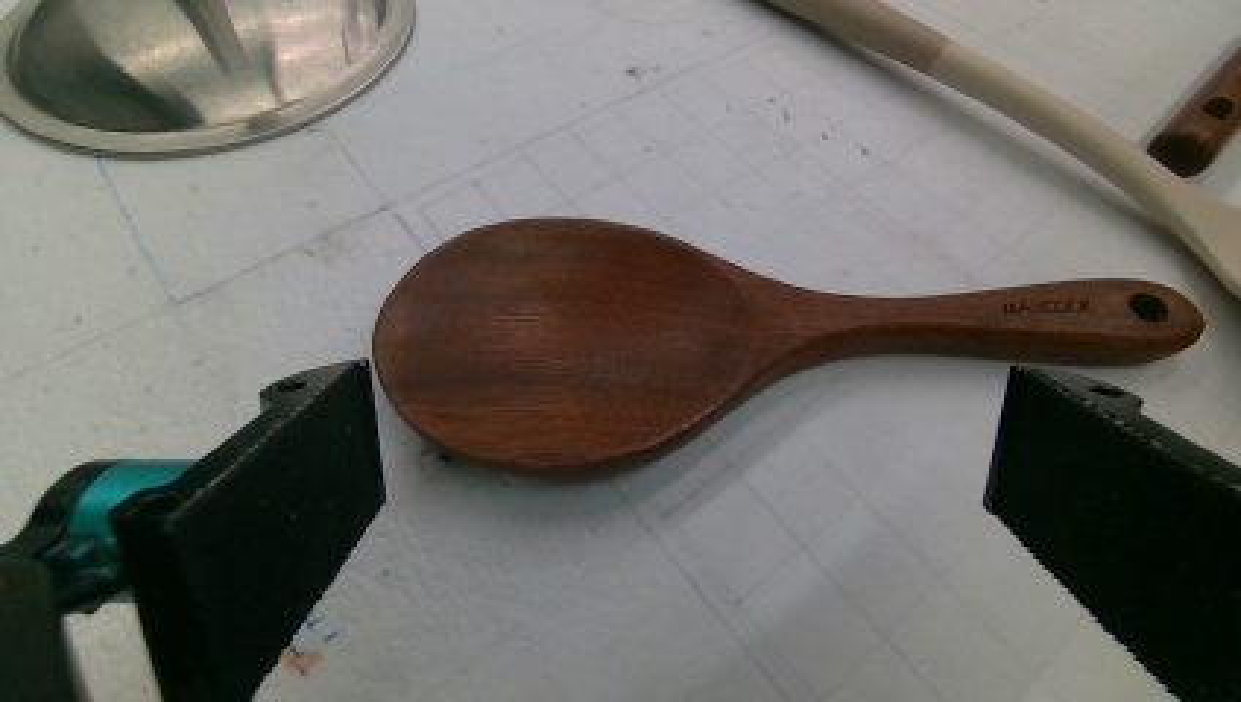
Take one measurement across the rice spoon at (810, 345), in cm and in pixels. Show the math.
Actual span ≈ 20.9 cm
Edges: (373, 345), (1189, 345)
Apparent span = 1189 − 373 = 816 px
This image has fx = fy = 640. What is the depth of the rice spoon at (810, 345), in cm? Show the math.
Depth = focal length × actual span / apparent span = 640 × 20.9 / 816 = 16.4 cm
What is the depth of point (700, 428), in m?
0.149
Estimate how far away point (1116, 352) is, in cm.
16.5
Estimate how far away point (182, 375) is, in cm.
15.9
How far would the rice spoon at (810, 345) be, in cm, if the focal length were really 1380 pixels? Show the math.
Depth = focal length × actual span / apparent span = 1380 × 20.9 / 816 = 35.3 cm
